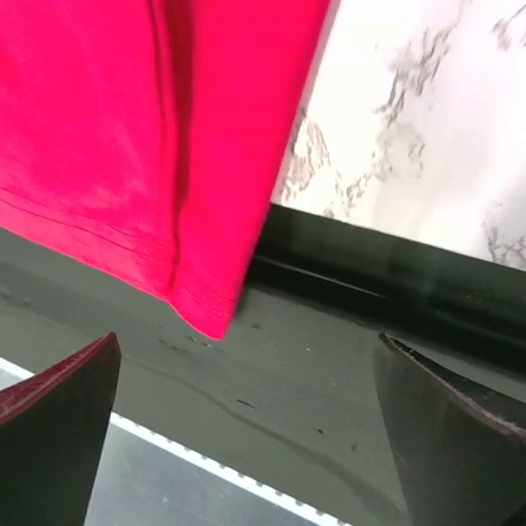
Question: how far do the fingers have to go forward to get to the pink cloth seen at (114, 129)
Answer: approx. 6.3cm

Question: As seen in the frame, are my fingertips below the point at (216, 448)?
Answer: no

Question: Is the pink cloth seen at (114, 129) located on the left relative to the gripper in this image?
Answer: yes

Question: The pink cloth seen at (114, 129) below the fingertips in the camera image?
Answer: no

